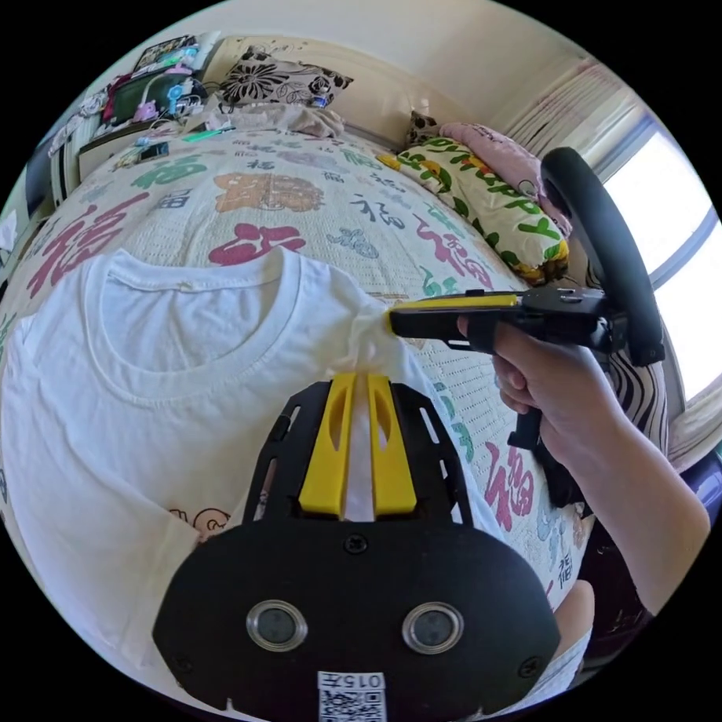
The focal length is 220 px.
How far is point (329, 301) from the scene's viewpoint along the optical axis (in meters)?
0.188

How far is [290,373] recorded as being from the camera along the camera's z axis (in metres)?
0.145

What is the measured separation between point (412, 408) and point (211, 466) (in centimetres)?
11.5

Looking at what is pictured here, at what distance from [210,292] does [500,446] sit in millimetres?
307

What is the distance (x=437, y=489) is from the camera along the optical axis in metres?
0.062

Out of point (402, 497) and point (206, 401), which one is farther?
point (206, 401)

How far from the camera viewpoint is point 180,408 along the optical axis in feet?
0.339

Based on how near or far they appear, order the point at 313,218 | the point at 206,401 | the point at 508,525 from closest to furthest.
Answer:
the point at 206,401 → the point at 508,525 → the point at 313,218

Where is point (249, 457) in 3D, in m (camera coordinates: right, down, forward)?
(-0.065, 0.056, 0.110)

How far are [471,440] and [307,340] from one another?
0.171 meters

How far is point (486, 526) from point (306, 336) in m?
0.229

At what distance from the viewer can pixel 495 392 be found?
229mm

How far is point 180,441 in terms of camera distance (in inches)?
3.76

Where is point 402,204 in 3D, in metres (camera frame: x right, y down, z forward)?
(0.089, -0.342, 0.407)

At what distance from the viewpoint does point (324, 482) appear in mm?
65

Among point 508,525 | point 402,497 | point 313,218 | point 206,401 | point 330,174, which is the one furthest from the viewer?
point 330,174

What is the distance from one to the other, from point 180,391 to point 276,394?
0.207ft

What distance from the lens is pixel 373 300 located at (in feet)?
0.686

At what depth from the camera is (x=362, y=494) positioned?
127 millimetres

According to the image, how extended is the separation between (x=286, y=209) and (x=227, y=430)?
265 mm

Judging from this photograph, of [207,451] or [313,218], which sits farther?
[313,218]

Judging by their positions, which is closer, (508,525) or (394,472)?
(394,472)

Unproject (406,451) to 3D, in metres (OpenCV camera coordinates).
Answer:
(0.017, 0.033, 0.075)
